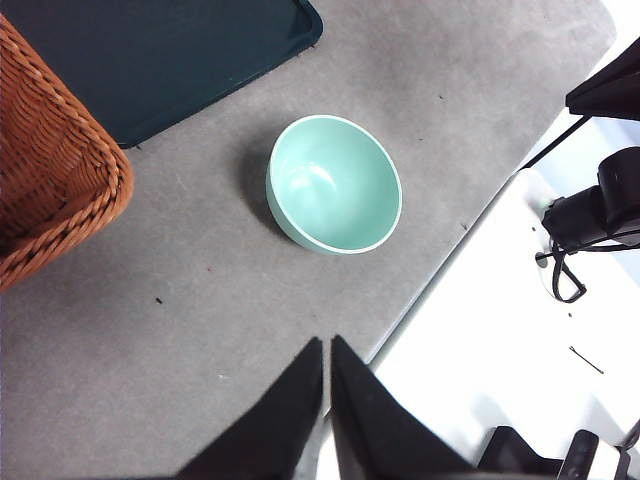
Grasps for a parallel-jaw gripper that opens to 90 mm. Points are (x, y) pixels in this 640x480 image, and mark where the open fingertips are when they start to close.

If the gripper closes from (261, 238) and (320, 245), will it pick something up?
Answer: No

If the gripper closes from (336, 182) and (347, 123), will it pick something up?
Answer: Yes

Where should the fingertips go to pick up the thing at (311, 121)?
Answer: [[278, 267], [303, 217]]

